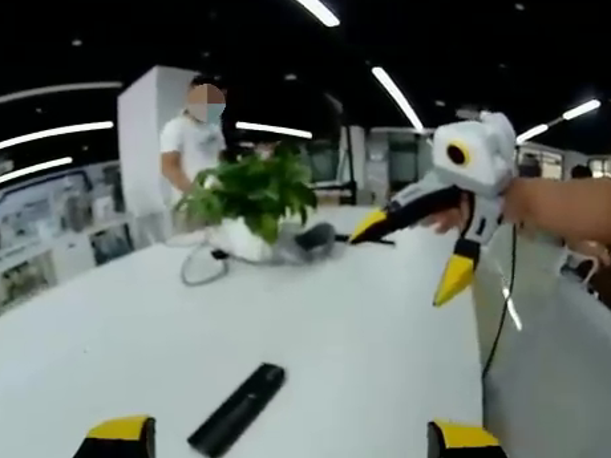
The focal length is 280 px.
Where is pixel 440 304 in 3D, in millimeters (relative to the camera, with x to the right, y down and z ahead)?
(114, 59, 210)

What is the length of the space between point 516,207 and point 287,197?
1.667 ft

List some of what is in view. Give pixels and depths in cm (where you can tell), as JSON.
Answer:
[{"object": "remote", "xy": [238, 409], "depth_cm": 25.0}, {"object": "white table", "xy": [28, 351]}]

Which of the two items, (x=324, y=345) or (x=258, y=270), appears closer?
(x=324, y=345)

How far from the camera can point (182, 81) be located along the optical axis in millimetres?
2336

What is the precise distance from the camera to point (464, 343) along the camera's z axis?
34.0 cm

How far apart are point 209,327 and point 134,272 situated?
487 mm

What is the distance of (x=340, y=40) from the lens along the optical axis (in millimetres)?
2872

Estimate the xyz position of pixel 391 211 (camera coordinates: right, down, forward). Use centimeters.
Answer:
(9.0, -2.0, 28.9)

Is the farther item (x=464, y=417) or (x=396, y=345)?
(x=396, y=345)

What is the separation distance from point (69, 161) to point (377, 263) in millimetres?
4201

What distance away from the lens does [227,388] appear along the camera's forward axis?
0.967 feet

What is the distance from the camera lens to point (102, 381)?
287mm

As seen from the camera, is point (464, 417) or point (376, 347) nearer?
point (464, 417)

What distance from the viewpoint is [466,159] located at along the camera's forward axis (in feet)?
0.764

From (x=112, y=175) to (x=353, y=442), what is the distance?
4.119 meters

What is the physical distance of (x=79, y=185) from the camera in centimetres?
281.2

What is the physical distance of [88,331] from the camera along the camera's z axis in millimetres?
422
